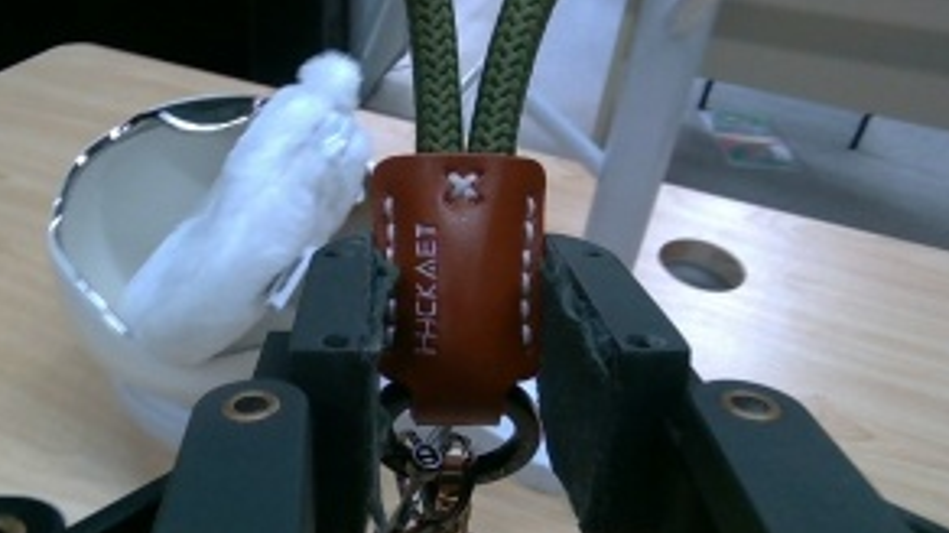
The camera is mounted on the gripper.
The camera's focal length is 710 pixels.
The z-distance from the camera to the orange tag is nine centimetres.
End to end, the orange tag spans about four centimetres.
The range from the camera to the white post at <619, 203> is twenty-three centimetres.
To fit around the orange tag, the fingers should spread two centimetres.
